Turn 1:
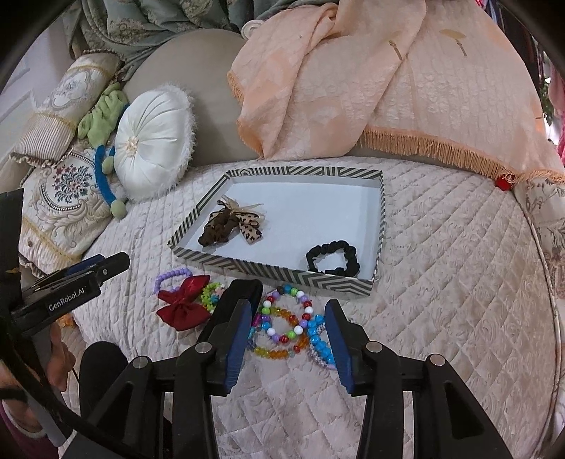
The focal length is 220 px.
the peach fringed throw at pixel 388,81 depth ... 11.4 inches.
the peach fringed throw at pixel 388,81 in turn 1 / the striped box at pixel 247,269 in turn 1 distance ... 17.0 inches.
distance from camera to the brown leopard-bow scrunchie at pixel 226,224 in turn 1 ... 13.9 inches.
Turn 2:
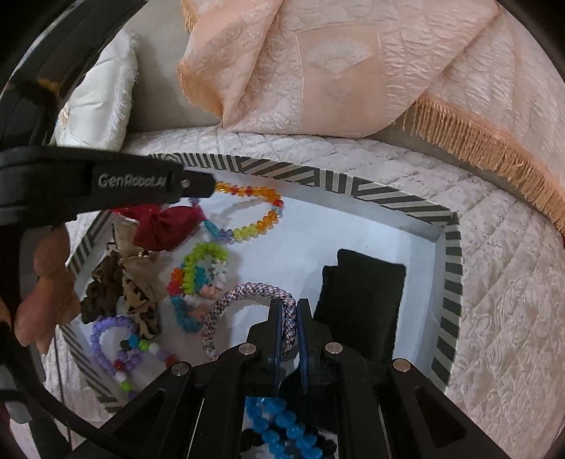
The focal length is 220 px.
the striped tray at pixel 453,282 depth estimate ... 4.0 inches.
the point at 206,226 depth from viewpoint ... 7.2 inches.
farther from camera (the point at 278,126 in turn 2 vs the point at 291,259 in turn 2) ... The point at 278,126 in turn 2.
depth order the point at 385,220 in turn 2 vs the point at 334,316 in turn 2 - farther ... The point at 385,220 in turn 2.
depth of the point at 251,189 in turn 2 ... 7.5 inches.
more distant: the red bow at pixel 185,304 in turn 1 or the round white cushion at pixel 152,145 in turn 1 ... The round white cushion.
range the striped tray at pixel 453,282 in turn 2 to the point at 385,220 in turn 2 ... 2.9 inches.
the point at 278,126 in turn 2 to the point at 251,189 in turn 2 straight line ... 4.5 inches.
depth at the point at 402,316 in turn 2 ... 4.9 inches.
